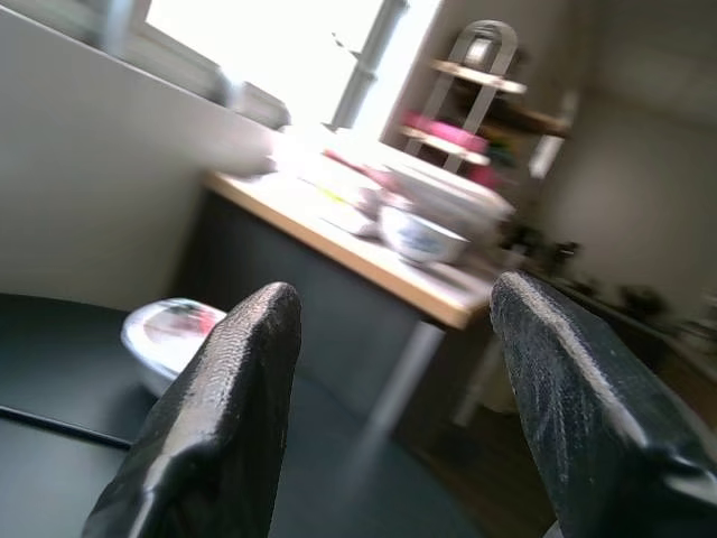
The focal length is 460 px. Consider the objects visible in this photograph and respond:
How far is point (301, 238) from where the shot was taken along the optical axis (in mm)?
596

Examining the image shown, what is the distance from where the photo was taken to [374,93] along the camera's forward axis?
3.458 ft

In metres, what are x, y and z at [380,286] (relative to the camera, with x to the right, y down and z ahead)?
(0.026, 0.026, 0.558)

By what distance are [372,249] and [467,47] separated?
2.401ft

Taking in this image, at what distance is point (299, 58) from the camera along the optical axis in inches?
33.85

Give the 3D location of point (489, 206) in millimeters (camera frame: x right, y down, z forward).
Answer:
(229, -103, 799)

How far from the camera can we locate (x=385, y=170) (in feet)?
2.232

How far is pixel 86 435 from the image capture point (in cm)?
33.1

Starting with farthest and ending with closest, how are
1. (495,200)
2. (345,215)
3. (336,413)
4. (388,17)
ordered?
(388,17) > (495,200) > (345,215) > (336,413)

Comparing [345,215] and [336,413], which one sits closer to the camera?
[336,413]

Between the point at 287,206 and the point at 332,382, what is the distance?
256 millimetres

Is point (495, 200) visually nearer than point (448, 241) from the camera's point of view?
No

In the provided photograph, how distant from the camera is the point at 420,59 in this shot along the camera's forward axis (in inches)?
41.07

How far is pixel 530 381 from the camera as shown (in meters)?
0.082

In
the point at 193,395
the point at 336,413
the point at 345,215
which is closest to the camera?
the point at 193,395

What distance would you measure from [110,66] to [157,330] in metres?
0.284

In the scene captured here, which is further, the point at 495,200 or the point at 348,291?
the point at 495,200

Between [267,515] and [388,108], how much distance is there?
105.1cm

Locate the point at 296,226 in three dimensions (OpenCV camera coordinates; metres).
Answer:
(-0.083, -0.050, 0.599)

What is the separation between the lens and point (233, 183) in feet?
2.173

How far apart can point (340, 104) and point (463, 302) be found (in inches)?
26.23

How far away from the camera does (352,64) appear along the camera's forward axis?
100.3cm

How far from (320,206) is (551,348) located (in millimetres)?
619
